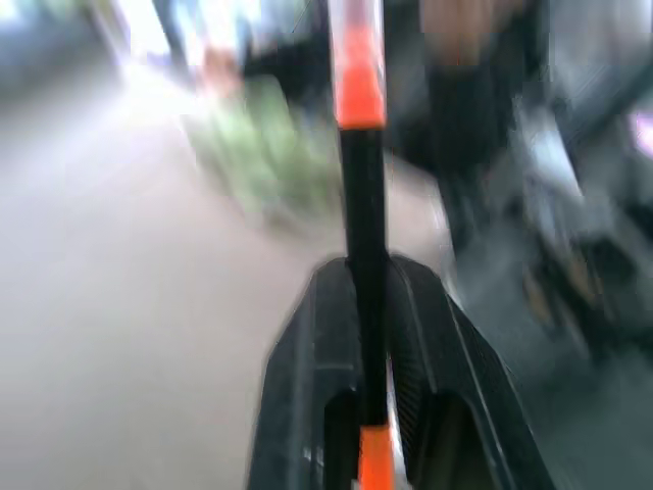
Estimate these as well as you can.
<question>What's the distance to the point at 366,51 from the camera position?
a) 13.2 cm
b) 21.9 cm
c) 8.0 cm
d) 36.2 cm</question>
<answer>c) 8.0 cm</answer>
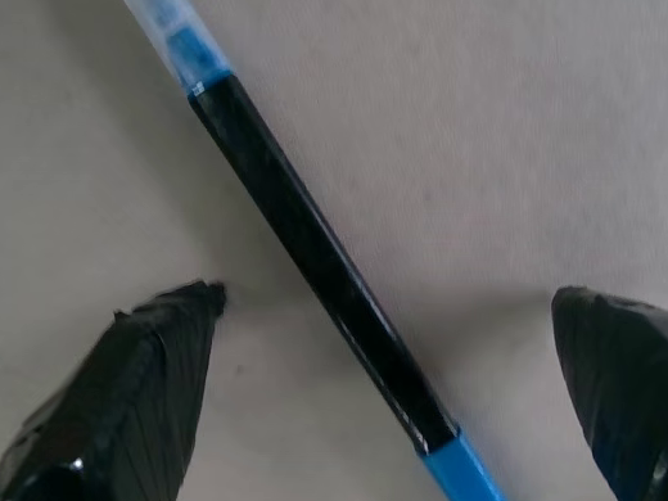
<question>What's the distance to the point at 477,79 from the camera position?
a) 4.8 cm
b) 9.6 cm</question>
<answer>b) 9.6 cm</answer>
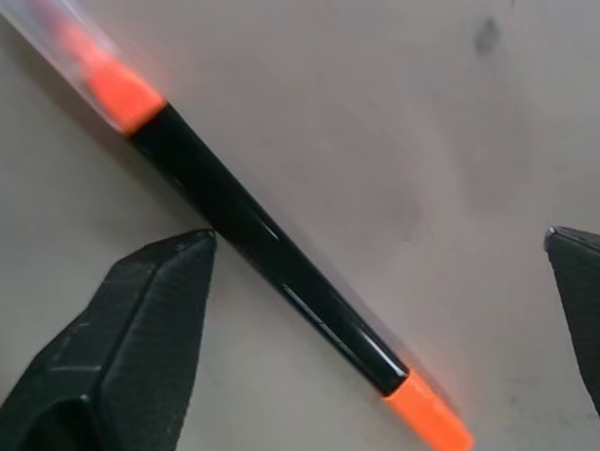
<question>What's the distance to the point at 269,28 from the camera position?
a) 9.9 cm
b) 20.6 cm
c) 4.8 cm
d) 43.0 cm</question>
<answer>a) 9.9 cm</answer>
